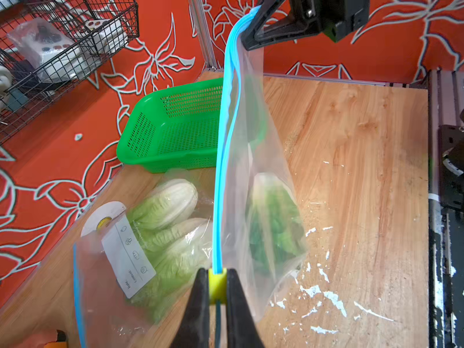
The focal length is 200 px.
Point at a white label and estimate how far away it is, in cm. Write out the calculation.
Pixel: (133, 270)
Opposite edges: (111, 264), (141, 248)
Apparent span = sqrt((141 - 111)^2 + (264 - 248)^2) = 34 px
True span: about 5.5 cm
Depth = focal length * true span / apparent span = 200 * 5.5 / 34 = 32.4 cm
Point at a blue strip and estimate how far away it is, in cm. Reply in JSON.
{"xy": [222, 156], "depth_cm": 9.7}
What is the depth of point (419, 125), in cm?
47.3
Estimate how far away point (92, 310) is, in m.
0.384
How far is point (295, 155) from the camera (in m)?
0.499
